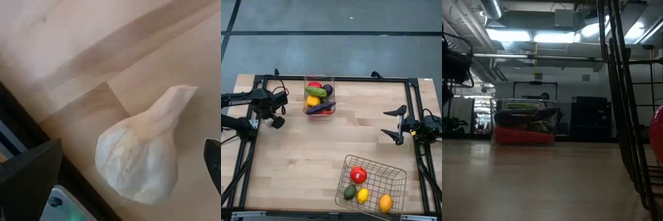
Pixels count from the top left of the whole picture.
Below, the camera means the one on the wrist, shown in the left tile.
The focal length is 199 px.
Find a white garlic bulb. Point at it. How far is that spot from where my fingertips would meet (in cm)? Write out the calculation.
Where the fingertips would meet: at (135, 147), depth ≈ 11.0 cm
White garlic bulb: at (140, 156), depth ≈ 9.3 cm
Forward = object depth - fingertip depth = 9.3 - 11.0 = -1.7 cm
Right of the fingertips ≈ 0.1 cm
Down from the fingertips ≈ 0.2 cm
Distance = sqrt(forward^2 + right^2 + down^2) = sqrt((-1.7)^2 + 0.1^2 + 0.2^2) = 1.7 cm
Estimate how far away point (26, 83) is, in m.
0.129
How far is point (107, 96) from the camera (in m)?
0.125
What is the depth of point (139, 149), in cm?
9.5
